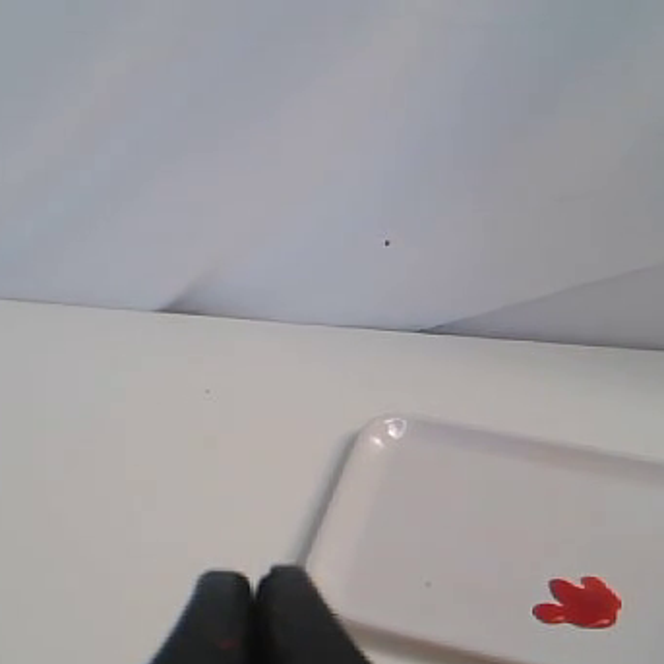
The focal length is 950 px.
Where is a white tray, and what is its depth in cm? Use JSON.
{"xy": [450, 527], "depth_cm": 46.7}
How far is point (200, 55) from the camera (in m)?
0.56
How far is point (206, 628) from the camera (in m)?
0.11
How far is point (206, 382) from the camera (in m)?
0.59
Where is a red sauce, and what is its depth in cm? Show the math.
Location: (591, 604)
Edges: (544, 603), (620, 603)
Apparent size = 620 − 544 = 76 px
True size ≈ 3.3 cm
Distance from the camera = focal length × true size ÷ apparent size = 950 × 3.3 ÷ 76 = 41.2 cm
